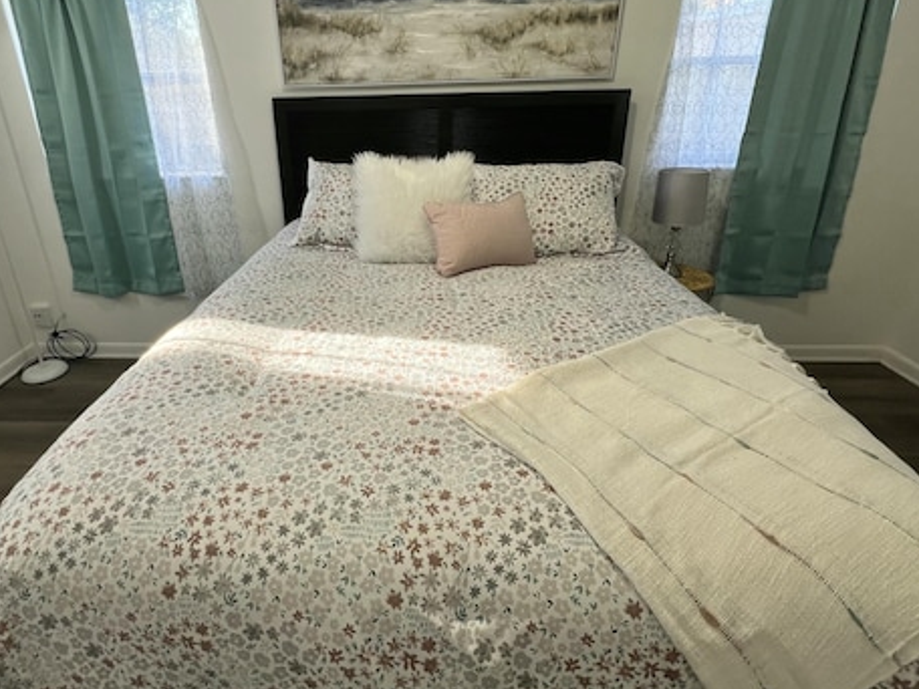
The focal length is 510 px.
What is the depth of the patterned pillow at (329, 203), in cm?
215.2
